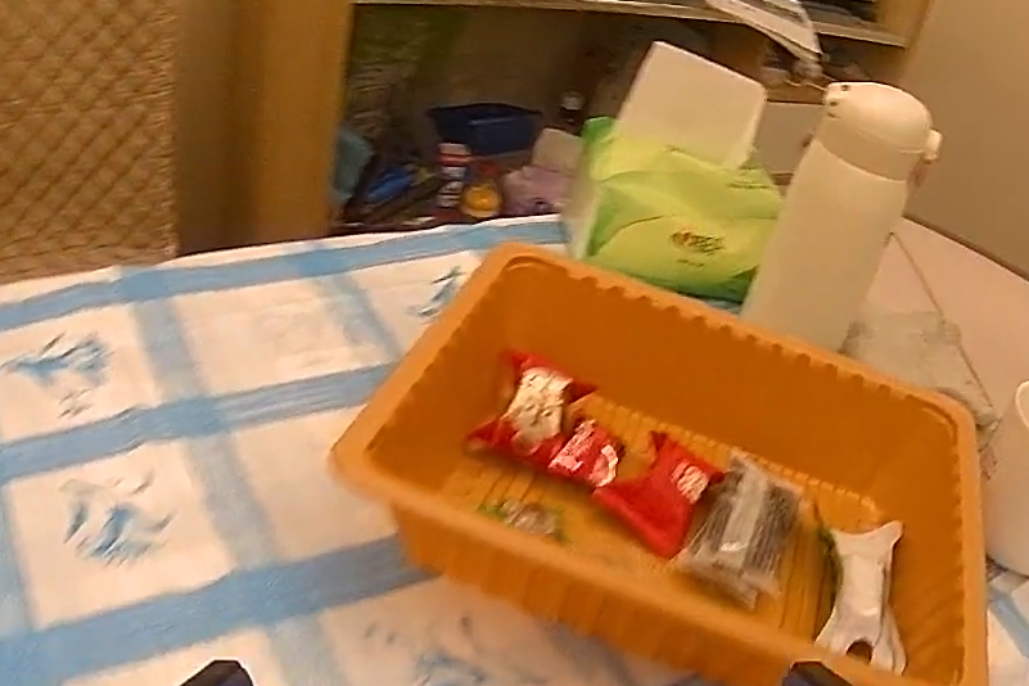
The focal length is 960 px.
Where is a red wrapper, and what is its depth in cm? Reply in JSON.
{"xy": [660, 501], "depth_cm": 44.6}
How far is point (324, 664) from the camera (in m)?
0.36
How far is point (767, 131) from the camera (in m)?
1.27
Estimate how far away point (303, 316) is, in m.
0.53
